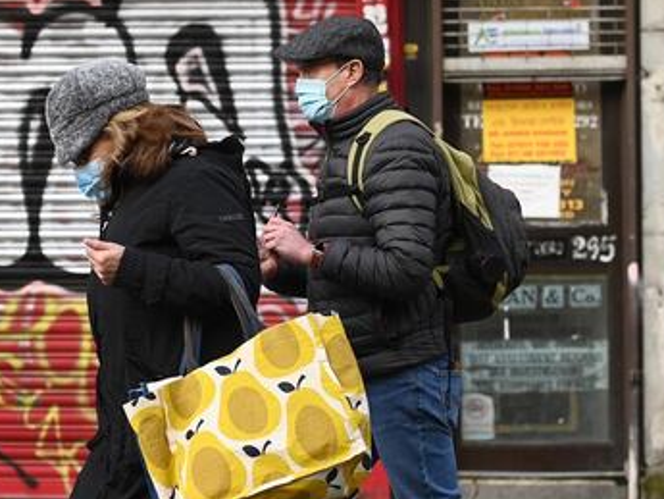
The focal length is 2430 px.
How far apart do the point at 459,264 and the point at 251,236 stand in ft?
2.68

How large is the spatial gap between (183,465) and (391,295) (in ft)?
2.82

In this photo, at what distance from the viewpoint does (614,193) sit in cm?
1121

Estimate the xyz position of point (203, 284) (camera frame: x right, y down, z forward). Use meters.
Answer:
(-0.29, 0.08, 5.50)

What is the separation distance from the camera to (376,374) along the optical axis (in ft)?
20.2

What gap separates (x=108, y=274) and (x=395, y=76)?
222 inches

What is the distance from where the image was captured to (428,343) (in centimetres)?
620

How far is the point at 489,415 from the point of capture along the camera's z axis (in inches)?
442

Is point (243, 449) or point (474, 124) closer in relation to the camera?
point (243, 449)

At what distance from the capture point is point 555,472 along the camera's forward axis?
11213 millimetres

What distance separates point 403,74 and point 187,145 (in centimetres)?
540

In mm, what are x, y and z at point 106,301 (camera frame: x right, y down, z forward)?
(-526, 121, 5656)

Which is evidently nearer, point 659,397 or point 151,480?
point 151,480

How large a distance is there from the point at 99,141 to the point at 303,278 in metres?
0.82

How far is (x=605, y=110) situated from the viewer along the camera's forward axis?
11219 millimetres

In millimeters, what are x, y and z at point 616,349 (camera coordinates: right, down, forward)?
(1306, 461, 11258)

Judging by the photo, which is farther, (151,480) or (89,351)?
(89,351)

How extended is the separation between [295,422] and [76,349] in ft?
18.5

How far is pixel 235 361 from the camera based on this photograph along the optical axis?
5481mm

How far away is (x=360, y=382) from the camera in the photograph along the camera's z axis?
5603 mm

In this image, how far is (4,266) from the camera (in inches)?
432
